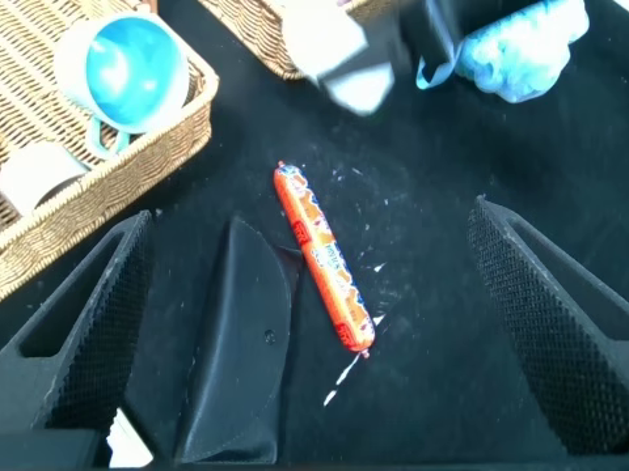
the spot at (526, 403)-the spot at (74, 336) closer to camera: the spot at (74, 336)
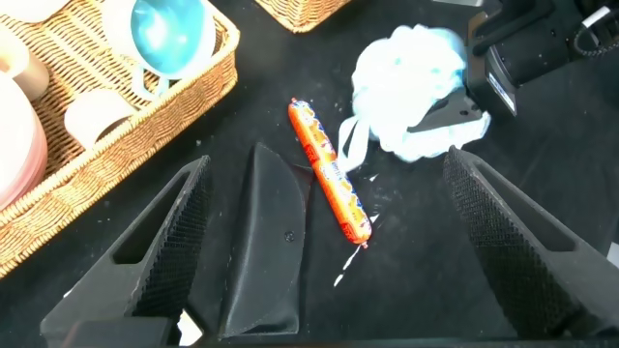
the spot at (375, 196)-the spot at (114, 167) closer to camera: the spot at (114, 167)
